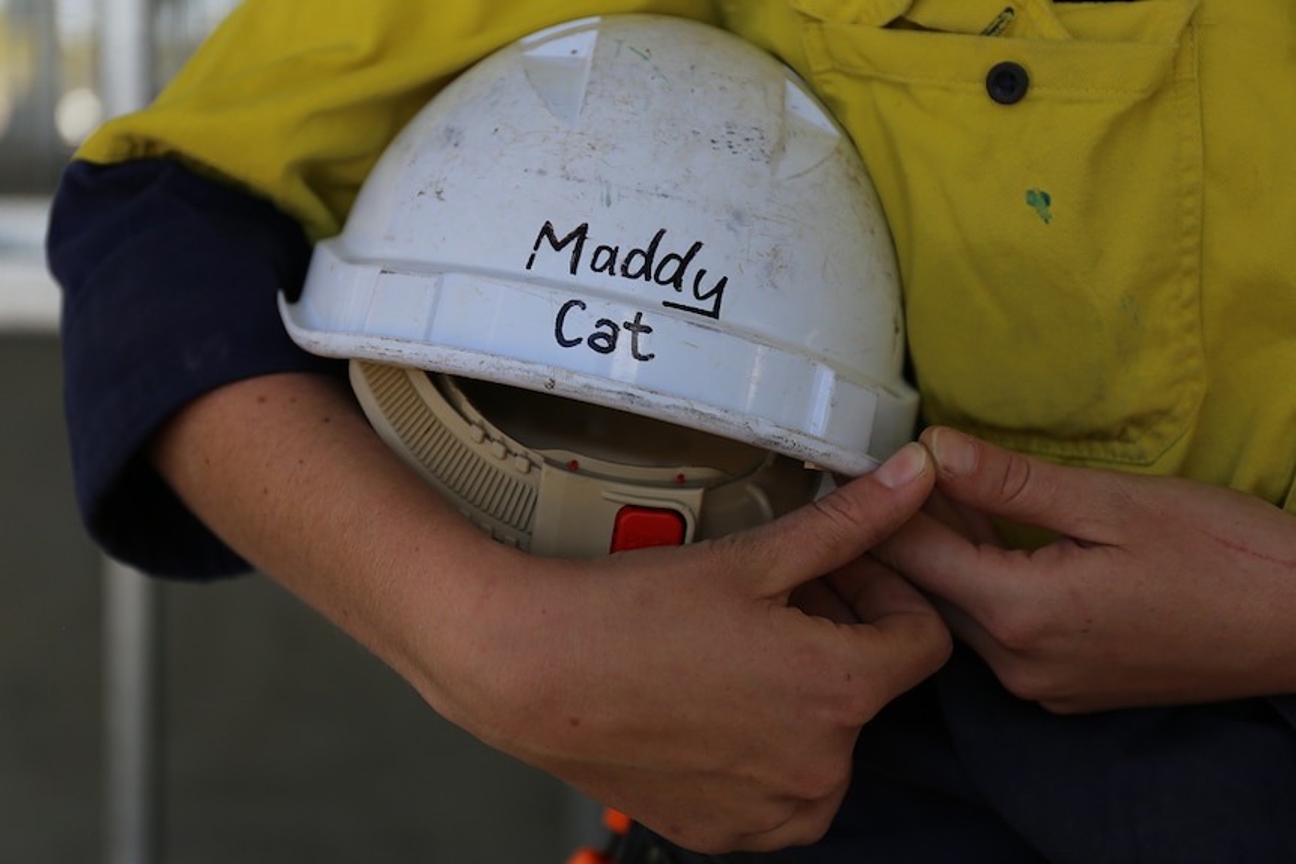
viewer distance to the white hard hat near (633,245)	78.4 cm.
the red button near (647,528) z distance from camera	81.5 cm.
